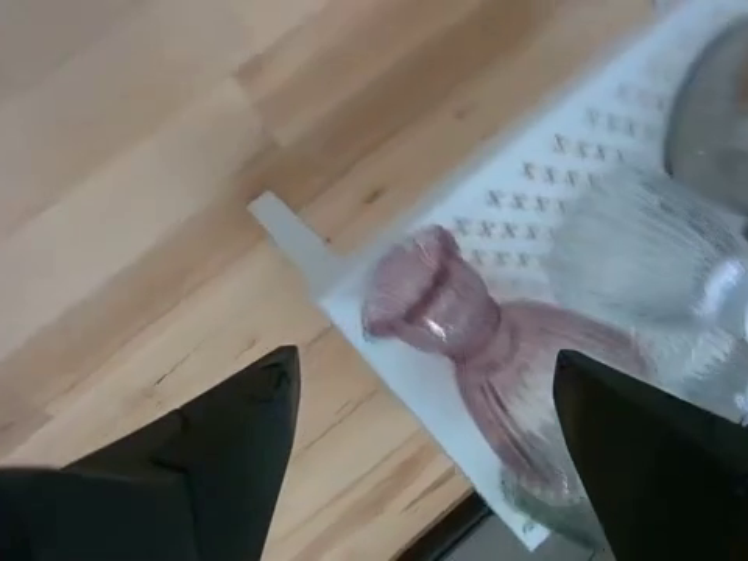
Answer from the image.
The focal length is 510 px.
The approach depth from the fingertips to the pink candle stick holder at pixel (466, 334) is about 55 millimeters.
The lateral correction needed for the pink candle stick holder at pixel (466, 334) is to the right.
